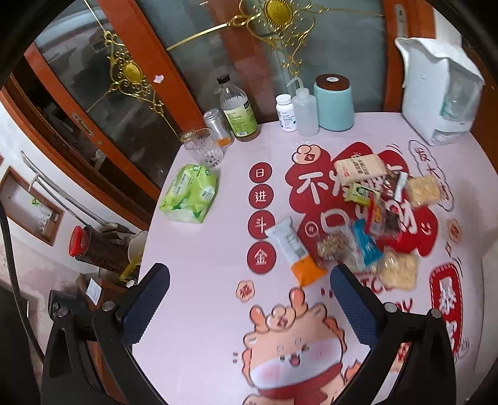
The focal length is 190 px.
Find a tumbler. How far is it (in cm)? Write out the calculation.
Location: (202, 148)
Endpoints: (190, 154), (216, 140)
Size in pixels = √((216 − 190)² + (154 − 140)²) = 30 px
Physical size ≈ 7.8 cm
Depth = focal length × physical size / size in pixels = 190 × 7.8 / 30 = 49.4 cm
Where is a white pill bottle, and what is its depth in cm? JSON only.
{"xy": [285, 112], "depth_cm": 43.4}
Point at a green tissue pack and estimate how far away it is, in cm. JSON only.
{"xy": [190, 193], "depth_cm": 42.8}
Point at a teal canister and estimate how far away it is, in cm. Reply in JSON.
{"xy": [333, 103], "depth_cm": 37.3}
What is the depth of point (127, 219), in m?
1.15
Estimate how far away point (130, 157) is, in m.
0.74
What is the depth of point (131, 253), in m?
1.17
